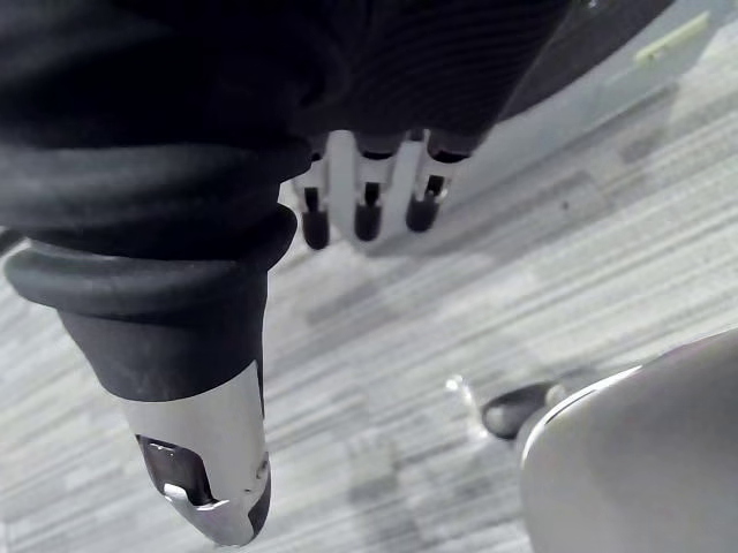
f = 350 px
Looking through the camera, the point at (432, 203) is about 16 centimetres away.
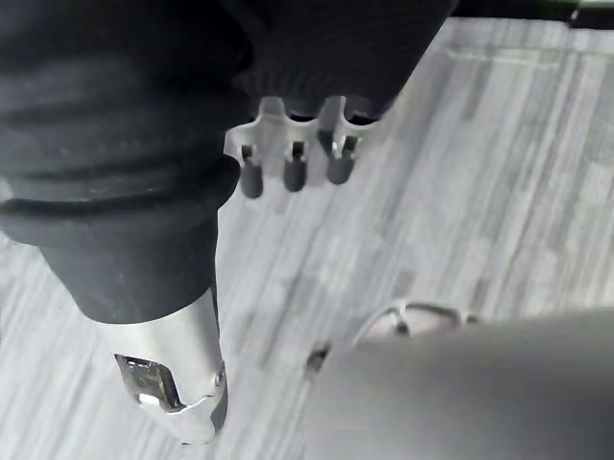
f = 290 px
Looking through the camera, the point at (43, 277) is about 96 centimetres away.
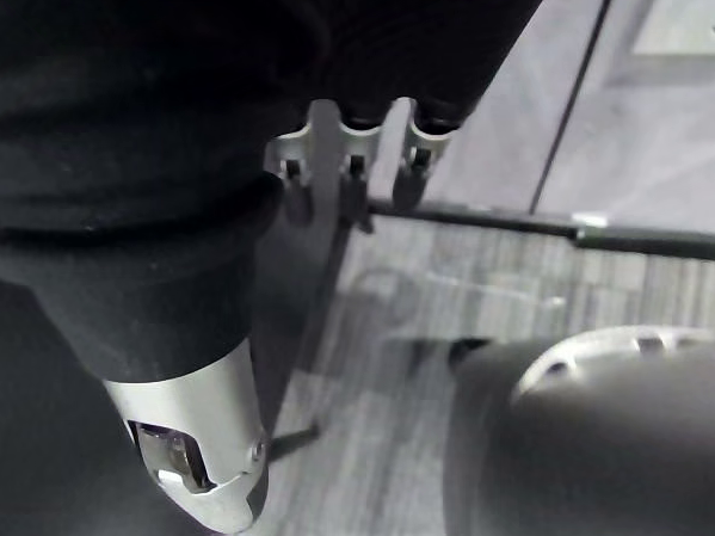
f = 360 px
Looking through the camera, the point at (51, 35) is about 4 centimetres away.
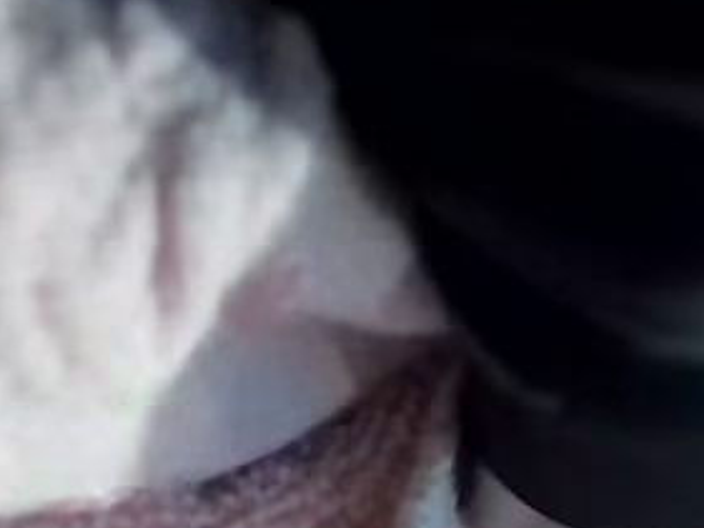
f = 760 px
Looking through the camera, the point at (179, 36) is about 8 centimetres away.
